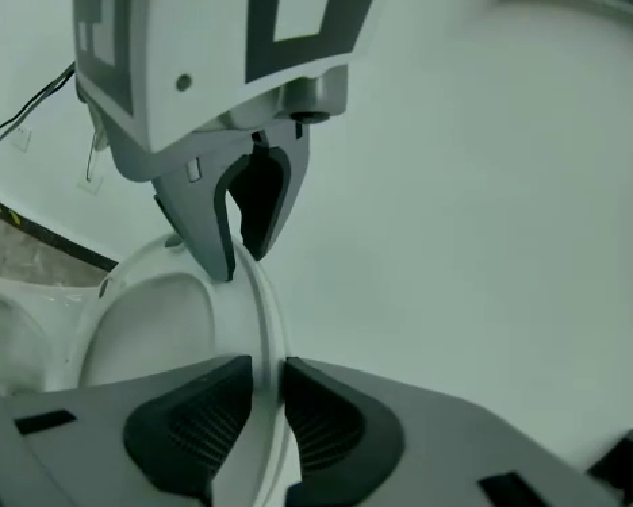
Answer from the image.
Query: What's the camera depth reading for point x=200, y=192 in centimetres? No need to be exact.
Result: From where the picture was taken, point x=200, y=192 is about 8 cm away.
Query: What's the camera depth reading for point x=387, y=126 in centimetres? No need to be exact.
Result: From where the picture was taken, point x=387, y=126 is about 58 cm away.
Query: What's the camera depth reading for point x=445, y=141 in centimetres? No need to be exact.
Result: From where the picture was taken, point x=445, y=141 is about 45 cm away.
Query: What's the camera depth reading for point x=378, y=183 in centimetres? No need to be exact.
Result: From where the picture was taken, point x=378, y=183 is about 51 cm away.
Query: What's the camera depth reading for point x=126, y=252 in centimetres? No need to be exact.
Result: From where the picture was taken, point x=126, y=252 is about 69 cm away.
Query: What's the camera depth reading for point x=350, y=272 in centimetres? No need to be exact.
Result: From where the picture was taken, point x=350, y=272 is about 45 cm away.
Query: From this vantage point, how far off is point x=368, y=261 in centimetres? No need to be exact.
Result: In this image, the depth of point x=368, y=261 is roughly 44 cm.
Query: In three-dimensional space, how far apart are point x=126, y=252 and point x=378, y=183 in centimetres? No need to be exact.
Result: Taking depth into account, point x=126, y=252 and point x=378, y=183 are 105 cm apart.
